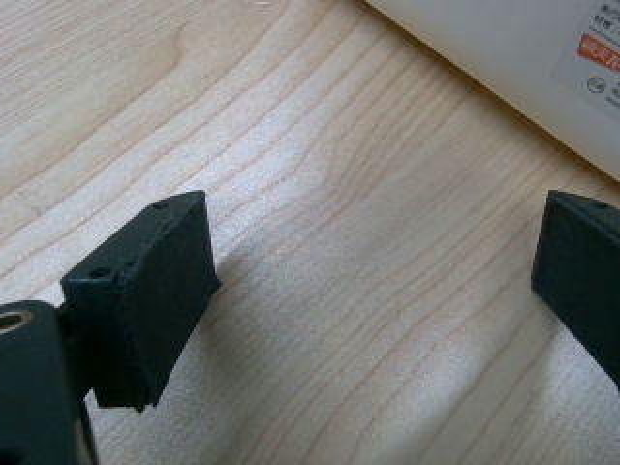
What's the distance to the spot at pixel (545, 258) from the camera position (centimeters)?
about 9.0 cm
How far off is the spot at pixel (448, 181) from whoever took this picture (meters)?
about 0.116 m
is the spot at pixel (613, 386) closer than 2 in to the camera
no
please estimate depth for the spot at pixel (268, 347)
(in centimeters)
about 10.2 cm
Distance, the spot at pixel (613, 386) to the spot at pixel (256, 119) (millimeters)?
about 118 mm
